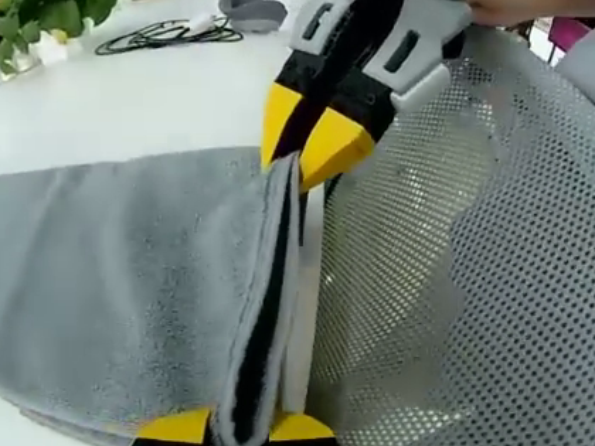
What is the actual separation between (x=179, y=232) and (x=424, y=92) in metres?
0.145

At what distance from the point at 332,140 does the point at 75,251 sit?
0.510 feet

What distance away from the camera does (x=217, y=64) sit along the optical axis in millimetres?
385

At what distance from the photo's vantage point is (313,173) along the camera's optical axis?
5.38 inches

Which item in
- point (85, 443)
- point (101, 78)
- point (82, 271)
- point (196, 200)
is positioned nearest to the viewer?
point (85, 443)

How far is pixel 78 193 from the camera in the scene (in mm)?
173

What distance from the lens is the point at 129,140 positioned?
9.69 inches

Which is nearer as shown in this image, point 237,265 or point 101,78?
point 237,265

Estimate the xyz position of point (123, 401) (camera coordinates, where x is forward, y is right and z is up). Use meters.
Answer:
(0.098, -0.075, -0.077)

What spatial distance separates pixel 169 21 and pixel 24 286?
73.6 cm

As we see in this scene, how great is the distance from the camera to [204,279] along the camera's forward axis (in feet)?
0.475

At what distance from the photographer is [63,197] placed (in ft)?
0.556

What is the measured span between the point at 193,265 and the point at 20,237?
139 mm

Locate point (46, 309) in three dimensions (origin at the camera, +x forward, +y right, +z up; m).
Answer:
(0.117, -0.137, -0.042)

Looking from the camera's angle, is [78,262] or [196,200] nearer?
[78,262]

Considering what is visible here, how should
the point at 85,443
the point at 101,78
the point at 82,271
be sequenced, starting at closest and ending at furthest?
the point at 85,443 → the point at 82,271 → the point at 101,78

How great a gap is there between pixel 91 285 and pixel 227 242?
0.080 m

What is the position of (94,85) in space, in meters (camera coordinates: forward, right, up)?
(0.339, -0.283, 0.222)

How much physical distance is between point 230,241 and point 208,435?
10.3cm

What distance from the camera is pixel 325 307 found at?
6.76 inches

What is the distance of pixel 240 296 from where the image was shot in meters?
0.141

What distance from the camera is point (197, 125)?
0.269m

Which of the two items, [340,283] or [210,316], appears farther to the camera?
[340,283]
